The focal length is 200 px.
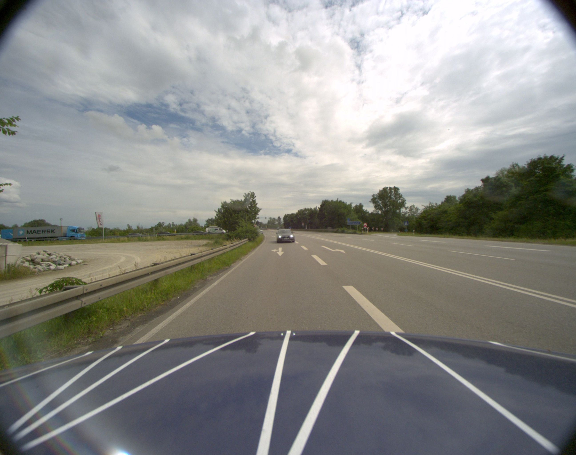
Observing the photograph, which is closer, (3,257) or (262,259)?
(262,259)

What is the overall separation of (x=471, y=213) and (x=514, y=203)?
7.22 m

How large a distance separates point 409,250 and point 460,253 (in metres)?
2.34

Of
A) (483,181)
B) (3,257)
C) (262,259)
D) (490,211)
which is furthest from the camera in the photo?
(483,181)

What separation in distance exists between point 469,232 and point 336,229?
73.0ft

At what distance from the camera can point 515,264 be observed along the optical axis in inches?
289

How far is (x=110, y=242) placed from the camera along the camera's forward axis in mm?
47019

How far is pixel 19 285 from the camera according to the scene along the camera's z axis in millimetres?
12883

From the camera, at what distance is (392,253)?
1116 cm

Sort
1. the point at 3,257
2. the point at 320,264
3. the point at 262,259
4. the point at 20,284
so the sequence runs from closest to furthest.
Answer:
1. the point at 320,264
2. the point at 262,259
3. the point at 20,284
4. the point at 3,257

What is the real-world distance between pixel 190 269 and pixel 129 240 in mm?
61275

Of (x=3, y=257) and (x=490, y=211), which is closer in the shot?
(x=3, y=257)

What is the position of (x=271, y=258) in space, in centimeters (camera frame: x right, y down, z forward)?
(-100, 158, 1120)

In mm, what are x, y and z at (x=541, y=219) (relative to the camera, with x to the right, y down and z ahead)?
(26255, -1088, 21066)

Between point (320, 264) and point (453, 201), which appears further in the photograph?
point (453, 201)

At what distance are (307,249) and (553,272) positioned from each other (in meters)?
10.7

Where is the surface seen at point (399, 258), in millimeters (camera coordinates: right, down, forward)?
(5190, 1342, 9472)

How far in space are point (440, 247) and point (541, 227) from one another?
17.2 meters

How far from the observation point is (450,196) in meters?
56.7

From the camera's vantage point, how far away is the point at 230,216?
37130 millimetres

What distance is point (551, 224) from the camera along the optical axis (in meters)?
20.0

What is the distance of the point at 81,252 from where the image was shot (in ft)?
100.0

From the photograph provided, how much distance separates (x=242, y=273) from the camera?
767 centimetres
